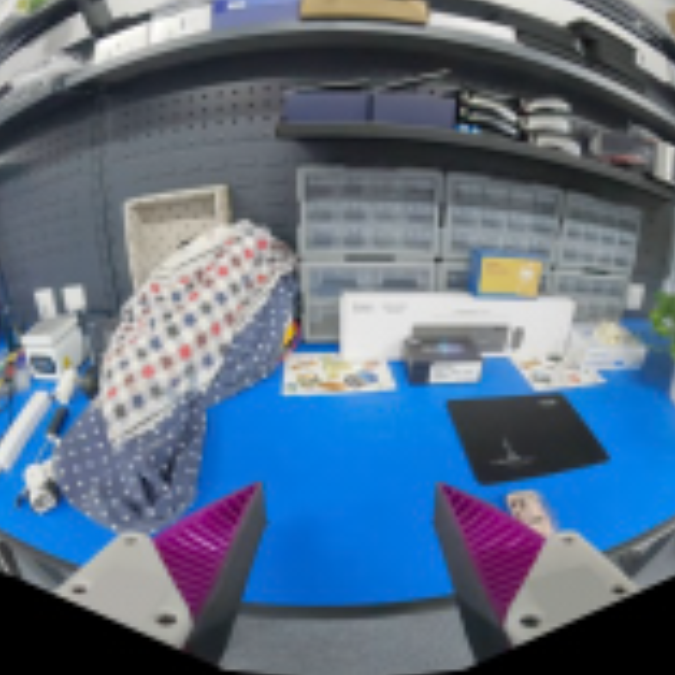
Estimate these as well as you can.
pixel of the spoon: can't see any spoon
the plaid cloth at pixel (x=187, y=328) depth value (inches): 23.3
lens-to-blue table at pixel (x=337, y=466) distance (inches): 20.6
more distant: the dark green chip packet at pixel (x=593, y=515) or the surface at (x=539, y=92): dark green chip packet not visible
measured depth of the surface at (x=621, y=281) (inches): 31.0
black mouse mat (x, y): (x=530, y=432)
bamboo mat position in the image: not in view
the surface at (x=144, y=389) distance from lens (inches): 21.6
